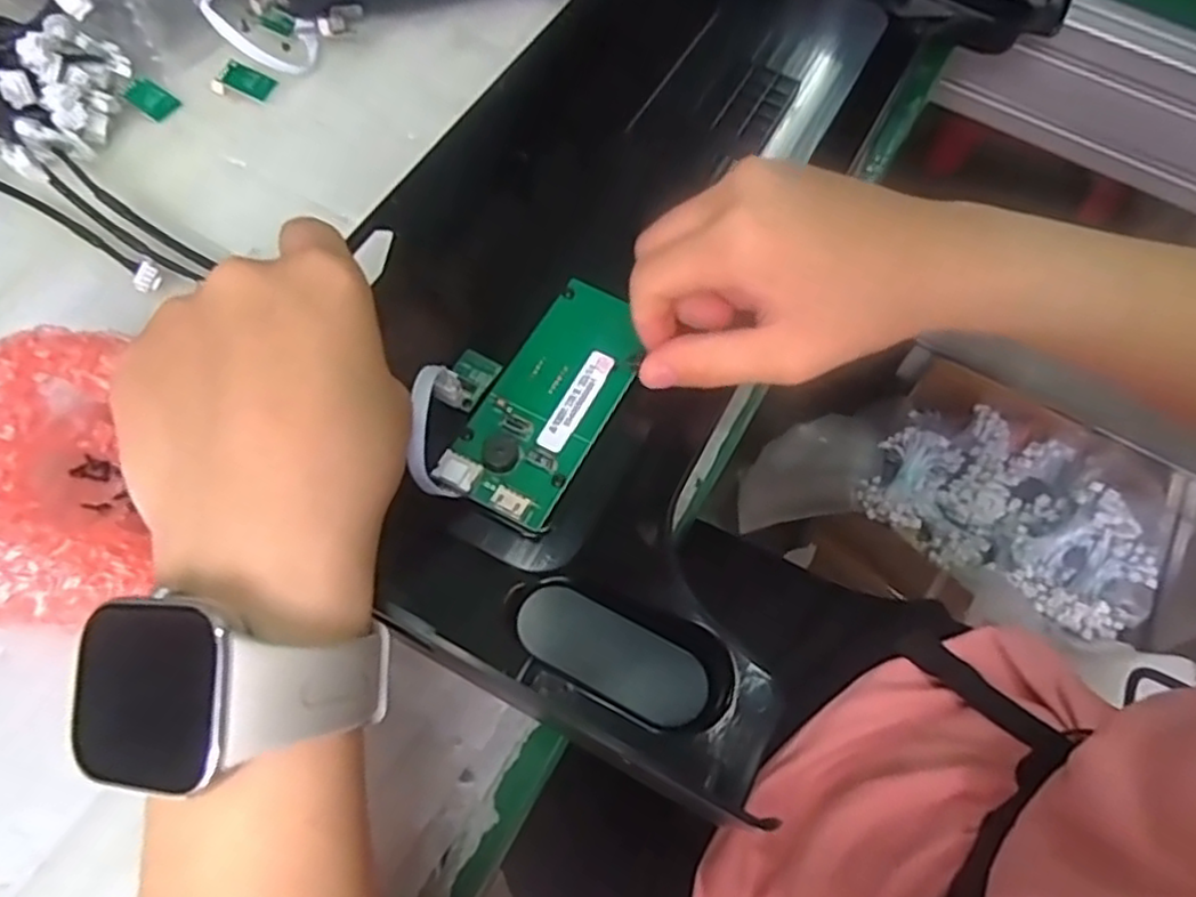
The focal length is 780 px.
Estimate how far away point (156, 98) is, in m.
0.386
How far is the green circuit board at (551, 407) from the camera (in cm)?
31.2
